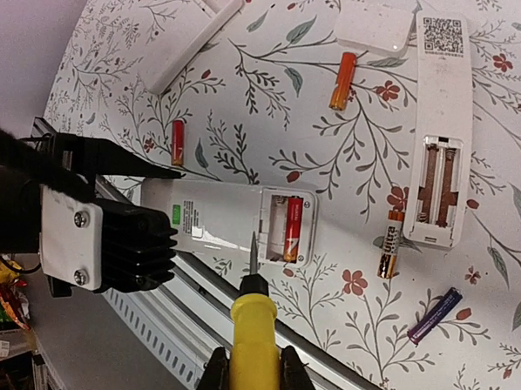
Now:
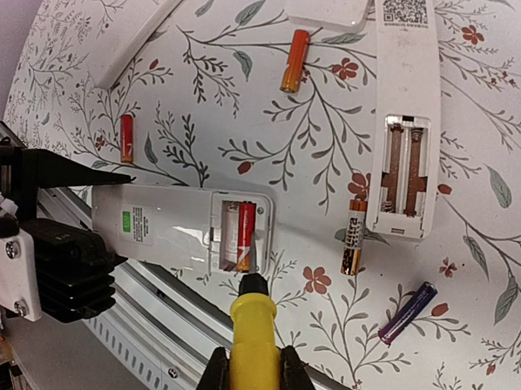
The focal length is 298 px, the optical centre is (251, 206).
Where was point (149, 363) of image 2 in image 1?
[184, 357]
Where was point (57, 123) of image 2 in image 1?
[104, 123]
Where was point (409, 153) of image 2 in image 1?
[443, 170]
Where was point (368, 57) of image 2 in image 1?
[409, 81]
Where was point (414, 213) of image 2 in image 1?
[445, 224]
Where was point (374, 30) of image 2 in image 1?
[415, 56]
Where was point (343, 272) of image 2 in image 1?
[379, 275]
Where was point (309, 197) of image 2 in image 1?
[352, 206]
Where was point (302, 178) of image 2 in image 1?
[346, 189]
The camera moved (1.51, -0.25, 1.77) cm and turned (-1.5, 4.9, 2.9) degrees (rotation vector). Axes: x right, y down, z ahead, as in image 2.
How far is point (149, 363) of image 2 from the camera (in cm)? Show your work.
Match in image 1: (184, 357)
Lens distortion: too large to triangulate
Estimated depth: about 24.6 cm
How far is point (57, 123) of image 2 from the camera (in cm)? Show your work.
Match in image 1: (104, 123)
Lens distortion: too large to triangulate
Estimated depth: about 31.0 cm
